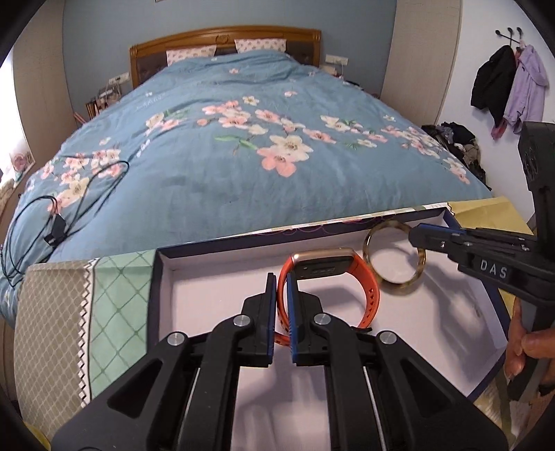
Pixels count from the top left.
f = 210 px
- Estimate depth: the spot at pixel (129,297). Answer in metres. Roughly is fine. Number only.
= 0.14
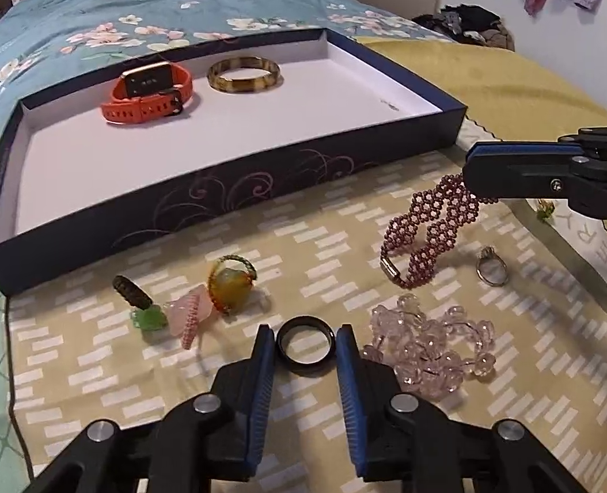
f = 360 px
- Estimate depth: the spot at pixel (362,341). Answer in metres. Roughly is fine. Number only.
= 0.13
